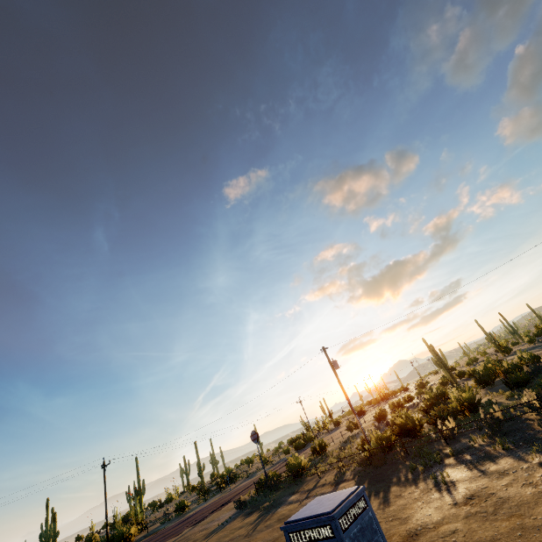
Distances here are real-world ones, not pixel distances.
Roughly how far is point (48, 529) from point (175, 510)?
21.3 meters

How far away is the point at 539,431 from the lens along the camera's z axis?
12.2 m

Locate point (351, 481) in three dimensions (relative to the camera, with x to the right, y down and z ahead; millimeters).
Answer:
(4828, 12745, 16911)

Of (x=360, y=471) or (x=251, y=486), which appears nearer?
(x=360, y=471)

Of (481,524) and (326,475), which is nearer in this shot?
(481,524)

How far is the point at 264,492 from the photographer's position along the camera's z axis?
22.0 metres

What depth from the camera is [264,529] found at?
14.7 meters

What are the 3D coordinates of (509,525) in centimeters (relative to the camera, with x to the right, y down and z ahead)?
(600, 643, 708)

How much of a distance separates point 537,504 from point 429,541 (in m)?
2.97

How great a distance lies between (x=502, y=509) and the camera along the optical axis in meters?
7.83

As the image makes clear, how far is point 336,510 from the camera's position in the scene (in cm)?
382

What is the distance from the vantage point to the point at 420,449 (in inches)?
686

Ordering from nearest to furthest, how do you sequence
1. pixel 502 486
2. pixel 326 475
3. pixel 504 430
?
pixel 502 486 < pixel 504 430 < pixel 326 475

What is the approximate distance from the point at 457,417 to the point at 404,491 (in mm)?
11662

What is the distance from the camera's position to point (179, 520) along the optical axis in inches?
1180

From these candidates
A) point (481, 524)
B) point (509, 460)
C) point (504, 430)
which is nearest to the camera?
point (481, 524)

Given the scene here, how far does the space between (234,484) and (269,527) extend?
31571mm

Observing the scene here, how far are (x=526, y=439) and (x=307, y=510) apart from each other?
13203 millimetres

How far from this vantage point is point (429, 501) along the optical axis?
1015 centimetres

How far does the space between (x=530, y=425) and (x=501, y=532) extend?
369 inches

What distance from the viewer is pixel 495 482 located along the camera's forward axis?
31.1ft

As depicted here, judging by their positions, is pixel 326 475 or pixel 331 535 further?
pixel 326 475

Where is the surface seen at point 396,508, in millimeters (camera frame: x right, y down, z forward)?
(4796, 9105, 10716)
